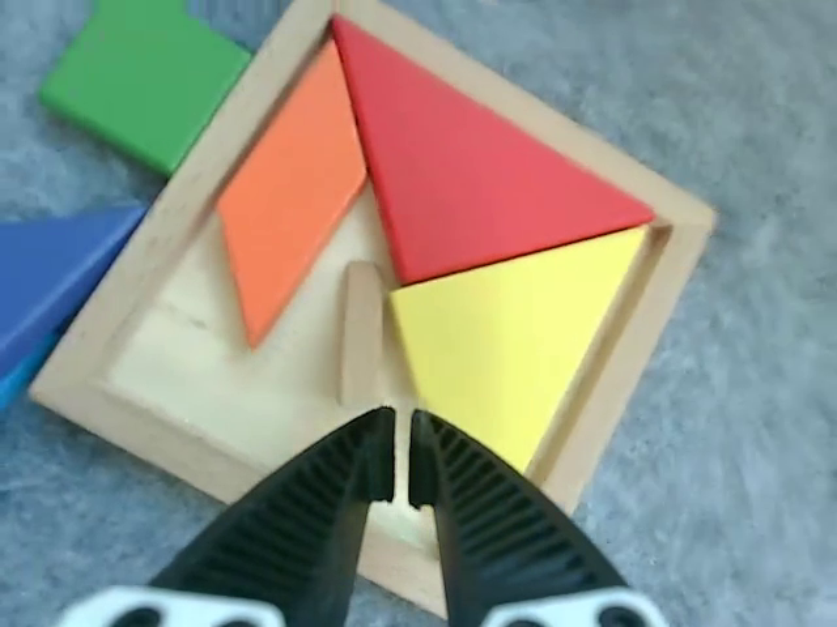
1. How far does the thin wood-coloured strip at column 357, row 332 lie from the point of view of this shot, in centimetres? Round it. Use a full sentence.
The estimated depth of the thin wood-coloured strip at column 357, row 332 from the camera is 14 centimetres.
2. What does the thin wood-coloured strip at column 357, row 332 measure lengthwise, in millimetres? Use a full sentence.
Tip to tip, the thin wood-coloured strip at column 357, row 332 measures about 36 millimetres.
